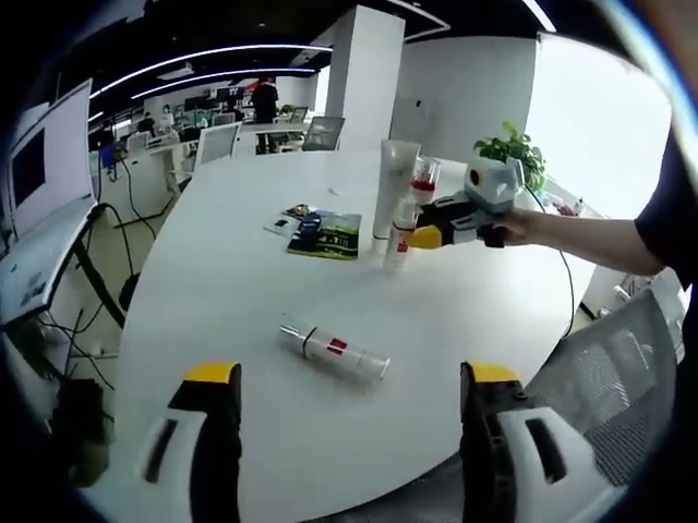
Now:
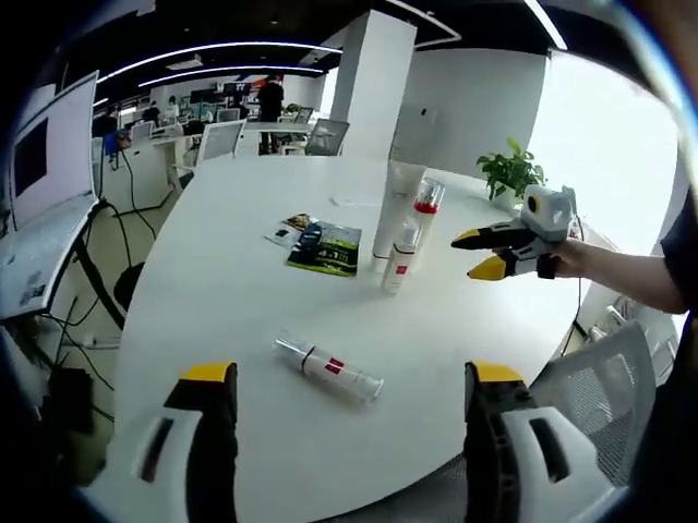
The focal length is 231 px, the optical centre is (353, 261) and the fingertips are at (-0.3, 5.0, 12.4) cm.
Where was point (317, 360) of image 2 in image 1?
[317, 343]
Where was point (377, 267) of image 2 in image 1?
[378, 249]
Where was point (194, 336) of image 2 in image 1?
[196, 329]
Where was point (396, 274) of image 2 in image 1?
[397, 252]
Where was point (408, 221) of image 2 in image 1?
[406, 198]
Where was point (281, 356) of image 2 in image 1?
[282, 341]
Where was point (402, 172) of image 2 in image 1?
[398, 151]
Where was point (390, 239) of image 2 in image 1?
[389, 218]
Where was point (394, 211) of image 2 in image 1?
[391, 191]
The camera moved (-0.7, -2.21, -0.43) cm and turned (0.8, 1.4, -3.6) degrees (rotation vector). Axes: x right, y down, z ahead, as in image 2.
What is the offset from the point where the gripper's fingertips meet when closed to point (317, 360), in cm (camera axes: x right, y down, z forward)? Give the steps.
In image 1: (317, 343)
Lens distortion: too large to triangulate
Estimated depth ≈ 21.8 cm
Right of the camera ≈ -3.6 cm
Down from the camera ≈ 10.0 cm
From the fingertips = (right, down, depth) − fingertips = (-3.6, 10.0, 21.8) − (-0.3, 5.0, 12.4) = (-3.3, 5.0, 9.4) cm
Is that point where the fingertips would close? no
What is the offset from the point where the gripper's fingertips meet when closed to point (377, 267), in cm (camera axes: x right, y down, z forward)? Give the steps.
In image 1: (378, 249)
Lens distortion: small
Without the rotation = (378, 249) rotated by (-0.8, -1.4, 3.6) degrees = (373, 254)
Disparity in y = 254 − 267 = -13 px
Pixels from centre = 254 − 261 = -7 px
Depth = (focal length × move down − pixels from centre × move ahead) ÷ disparity = (231 × (-2.21) − (-7) × (-0.43)) ÷ (-13) = (-510.51 − 3.01) ÷ (-13) = -513.52 ÷ (-13) = 39.5 cm
Right of the camera = (x − centre x) × depth ÷ focal length = (377 − 353) × 39.5 ÷ 231 = 4.1 cm
Down from the camera = (y − centre y) × depth ÷ focal length = (267 − 261) × 39.5 ÷ 231 = 1.0 cm
From the fingertips = (right, down, depth) − fingertips = (4.1, 1.0, 39.5) − (-0.3, 5.0, 12.4) = (4.4, -4.0, 27.1) cm
Is that point where the fingertips would close? no
